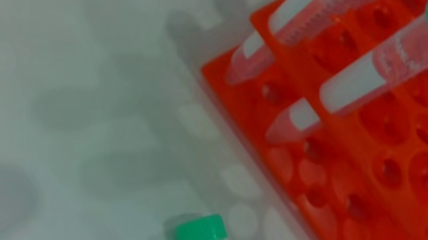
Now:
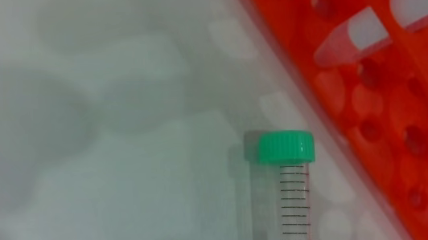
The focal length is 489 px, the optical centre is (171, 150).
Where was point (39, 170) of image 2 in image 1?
[31, 232]
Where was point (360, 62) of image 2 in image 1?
[306, 140]
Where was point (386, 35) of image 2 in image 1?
[318, 119]
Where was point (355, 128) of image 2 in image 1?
[303, 195]
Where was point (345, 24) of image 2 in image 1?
[287, 110]
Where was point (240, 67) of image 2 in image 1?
[204, 143]
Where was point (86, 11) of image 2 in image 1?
[75, 98]
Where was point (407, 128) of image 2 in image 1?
[349, 196]
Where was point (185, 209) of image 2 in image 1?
out of view
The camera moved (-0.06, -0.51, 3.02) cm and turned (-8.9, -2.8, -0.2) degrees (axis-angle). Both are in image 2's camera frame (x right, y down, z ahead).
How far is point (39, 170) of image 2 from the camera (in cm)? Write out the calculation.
Same point in image 1: (31, 232)
Lens distortion: small
Corrected for the turn = (31, 232) rotated by (8.9, 2.8, 0.2) degrees = (58, 154)
Shift in x = 58 − 39 = 19 px
Pixels from centre = 58 − 171 = -113 px
Depth = (focal length × move right − pixels from centre × move ahead) / shift = (489 × (-0.06) − (-113) × 3.02) / 19 = (-29.34 − (-341.26)) / 19 = 311.92 / 19 = 16.4 cm
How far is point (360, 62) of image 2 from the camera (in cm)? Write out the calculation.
Same point in image 1: (306, 140)
Lens distortion: small
Corrected for the turn = (306, 140) rotated by (8.9, 2.8, 0.2) degrees = (335, 63)
Shift in x = 335 − 360 = -25 px
Pixels from centre = 335 − 171 = 164 px
Depth = (focal length × move right − pixels from centre × move ahead) / shift = (489 × (-0.06) − 164 × 3.02) / (-25) = (-29.34 − 495.28) / (-25) = -524.62 / (-25) = 21.0 cm
